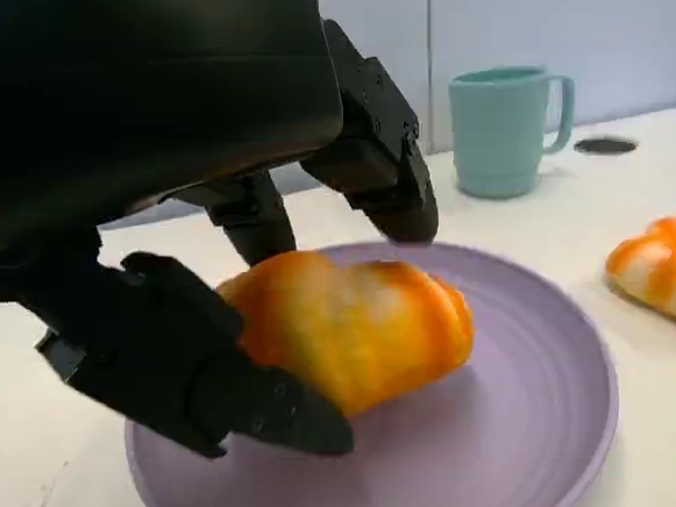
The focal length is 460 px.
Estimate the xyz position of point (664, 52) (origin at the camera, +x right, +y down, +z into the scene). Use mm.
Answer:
(311, -192, 425)

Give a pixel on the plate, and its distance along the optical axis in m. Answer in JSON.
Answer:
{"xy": [529, 440], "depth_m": 0.154}

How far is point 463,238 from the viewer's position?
0.940 ft

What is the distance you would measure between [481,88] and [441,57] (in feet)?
0.435

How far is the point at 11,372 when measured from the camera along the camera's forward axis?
234 millimetres

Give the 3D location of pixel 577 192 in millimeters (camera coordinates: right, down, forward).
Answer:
(168, -43, 316)

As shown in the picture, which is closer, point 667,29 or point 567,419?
point 567,419

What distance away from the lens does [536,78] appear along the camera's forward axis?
0.281 meters

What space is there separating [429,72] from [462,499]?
1.194 ft

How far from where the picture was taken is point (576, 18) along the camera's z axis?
40.0cm

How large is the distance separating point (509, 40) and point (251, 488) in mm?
411

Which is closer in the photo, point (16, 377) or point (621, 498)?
point (621, 498)

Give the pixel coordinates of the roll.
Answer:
(355, 329)

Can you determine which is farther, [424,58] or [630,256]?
[424,58]

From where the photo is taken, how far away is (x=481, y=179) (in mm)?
326

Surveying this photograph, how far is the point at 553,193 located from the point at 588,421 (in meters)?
0.214

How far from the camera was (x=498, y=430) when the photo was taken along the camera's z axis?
0.527ft

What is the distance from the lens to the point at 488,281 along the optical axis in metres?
0.220

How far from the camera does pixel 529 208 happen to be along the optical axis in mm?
307
